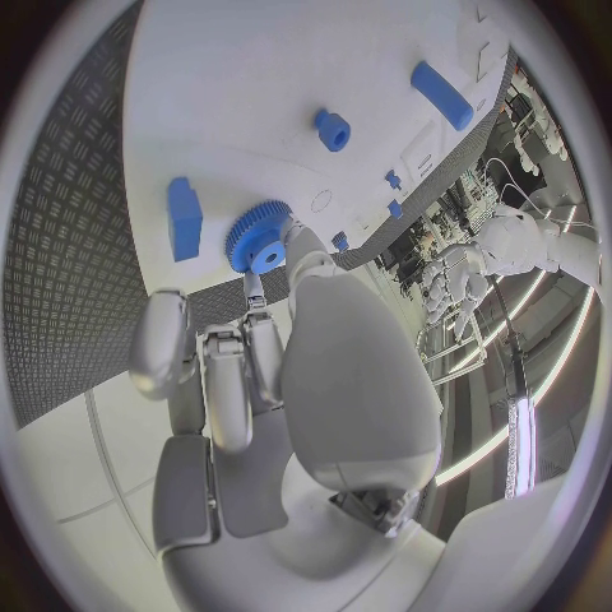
What distance separates the spot at (x=327, y=207) from the camera? Use mm. Leave out the unit.
171

depth check: the spot at (x=163, y=231) beyond the spot at (x=273, y=226)?
Nope

please estimate depth for the spot at (x=158, y=258)
Use mm. Leave out the unit.
91

what is distance of the spot at (x=384, y=260) to the camera
Use mm. Leave out the unit.
1763

The spot at (x=338, y=135) or the spot at (x=440, y=177): which one is nearer the camera?
spot at (x=338, y=135)

So how far is the spot at (x=440, y=177) from the spot at (x=158, y=258)? Use mm. Leave out the unit.
537

